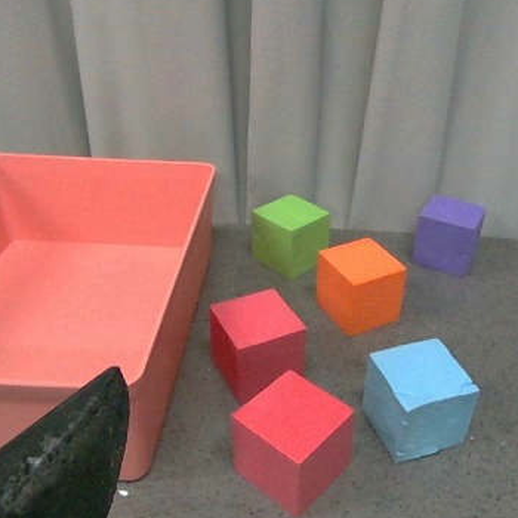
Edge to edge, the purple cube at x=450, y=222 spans 6.6 cm.
